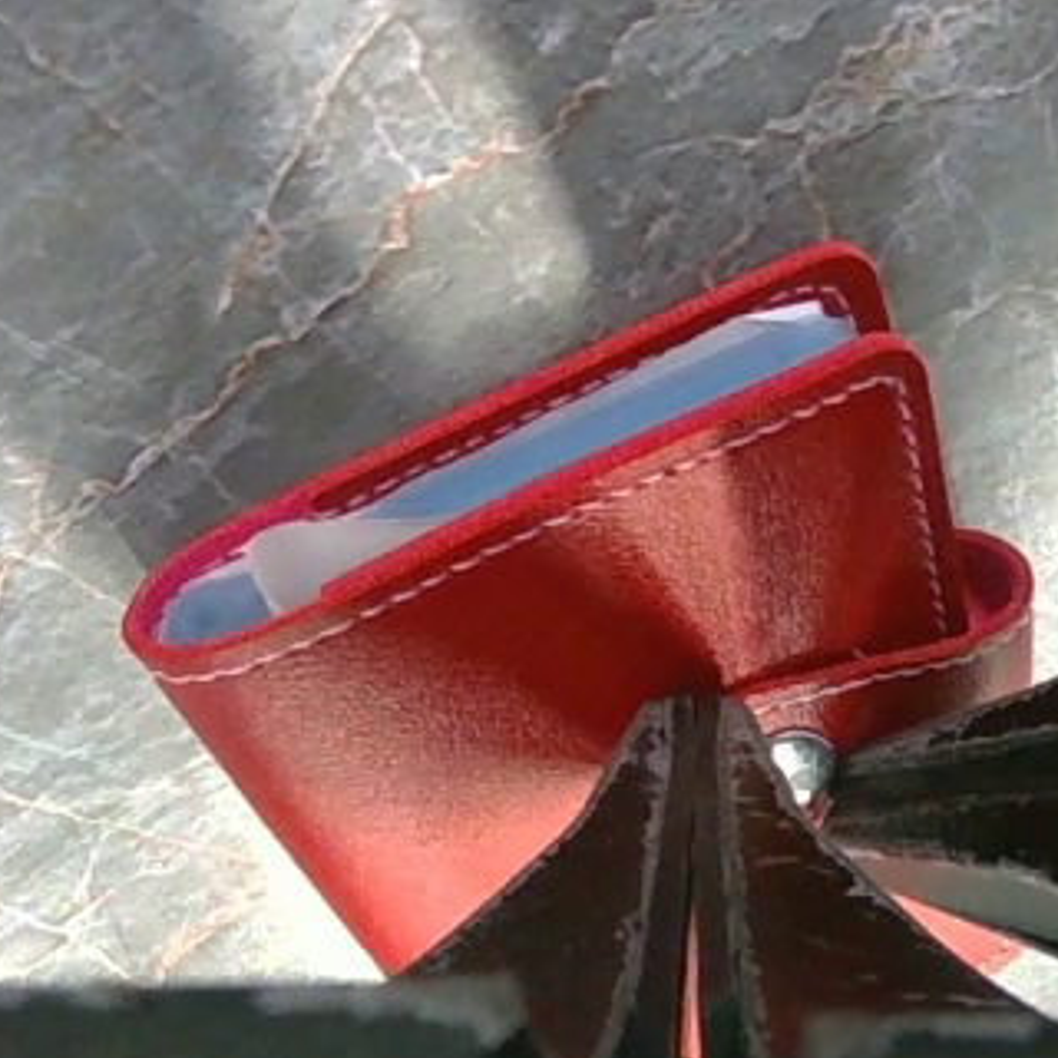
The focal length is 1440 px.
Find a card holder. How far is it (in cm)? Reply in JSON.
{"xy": [725, 550], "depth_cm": 13.8}
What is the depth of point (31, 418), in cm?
12.1
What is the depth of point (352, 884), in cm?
14.6
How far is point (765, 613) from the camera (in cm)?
14.4
